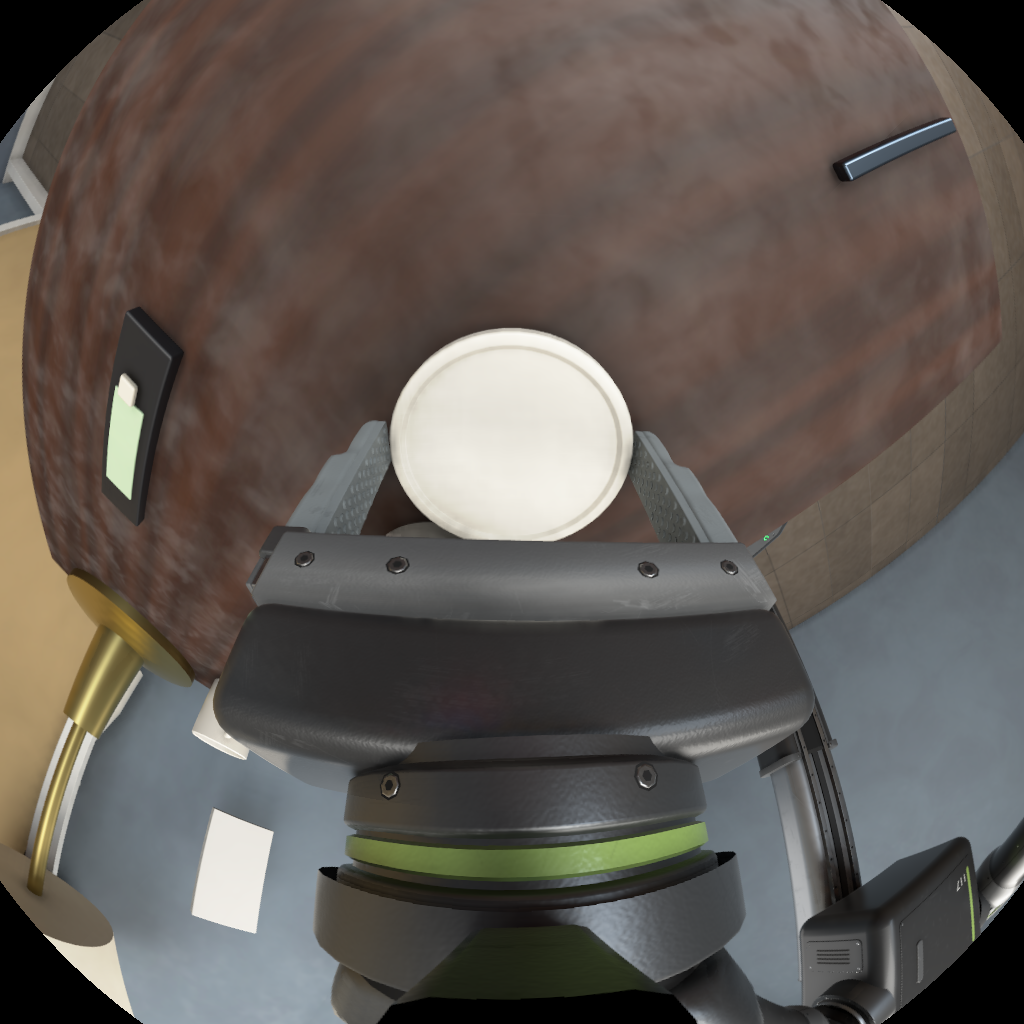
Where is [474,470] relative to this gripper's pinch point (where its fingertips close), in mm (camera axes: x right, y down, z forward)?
(-16, 12, 3)

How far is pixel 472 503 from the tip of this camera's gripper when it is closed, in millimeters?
34

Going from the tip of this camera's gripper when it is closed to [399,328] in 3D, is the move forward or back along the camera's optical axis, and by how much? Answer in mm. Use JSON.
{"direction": "back", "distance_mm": 20}

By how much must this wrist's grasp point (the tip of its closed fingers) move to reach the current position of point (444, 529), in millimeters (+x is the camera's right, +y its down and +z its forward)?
(-35, 39, 38)

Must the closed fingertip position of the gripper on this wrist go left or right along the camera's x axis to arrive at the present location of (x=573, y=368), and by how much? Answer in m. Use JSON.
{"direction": "right", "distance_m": 0.024}

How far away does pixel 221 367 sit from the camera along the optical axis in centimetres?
14.6

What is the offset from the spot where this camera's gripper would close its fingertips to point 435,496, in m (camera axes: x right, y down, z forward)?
(-0.035, 0.022, 0.012)

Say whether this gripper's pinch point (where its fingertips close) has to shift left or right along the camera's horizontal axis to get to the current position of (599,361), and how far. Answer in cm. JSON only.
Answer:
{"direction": "right", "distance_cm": 3.7}

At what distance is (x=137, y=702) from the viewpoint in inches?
18.82

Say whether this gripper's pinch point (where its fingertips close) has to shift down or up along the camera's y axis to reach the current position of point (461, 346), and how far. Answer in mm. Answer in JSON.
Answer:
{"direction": "up", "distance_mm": 31}

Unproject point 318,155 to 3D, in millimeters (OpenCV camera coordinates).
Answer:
(-78, -143, 90)

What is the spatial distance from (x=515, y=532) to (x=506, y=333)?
95 millimetres

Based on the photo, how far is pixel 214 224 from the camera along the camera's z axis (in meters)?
0.100

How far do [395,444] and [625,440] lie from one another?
96 mm

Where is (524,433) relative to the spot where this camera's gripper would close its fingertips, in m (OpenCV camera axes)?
(0.006, -0.002, -0.008)

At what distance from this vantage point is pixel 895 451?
3.361 feet

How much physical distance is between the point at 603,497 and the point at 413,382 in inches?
3.78

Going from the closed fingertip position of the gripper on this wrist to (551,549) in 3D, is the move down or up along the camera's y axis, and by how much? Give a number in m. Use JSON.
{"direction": "down", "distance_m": 0.037}

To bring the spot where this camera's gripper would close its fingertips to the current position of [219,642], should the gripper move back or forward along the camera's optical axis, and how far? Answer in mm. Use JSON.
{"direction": "forward", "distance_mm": 166}

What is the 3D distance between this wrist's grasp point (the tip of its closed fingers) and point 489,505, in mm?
32
